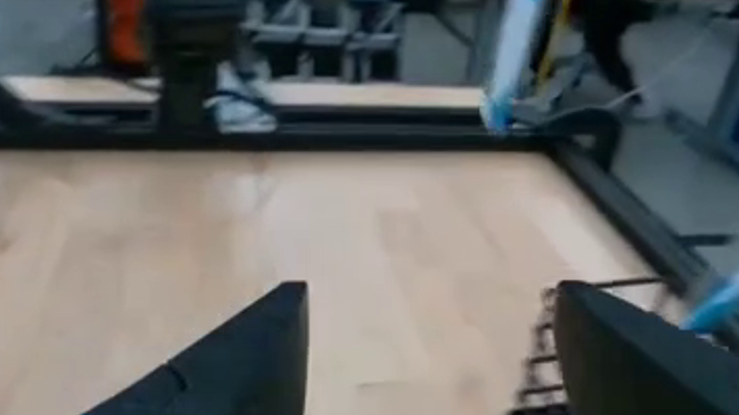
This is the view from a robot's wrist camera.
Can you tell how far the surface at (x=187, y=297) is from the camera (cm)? 44.0
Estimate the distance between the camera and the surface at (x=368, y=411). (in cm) 37.4
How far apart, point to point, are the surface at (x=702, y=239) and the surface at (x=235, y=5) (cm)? 202.0
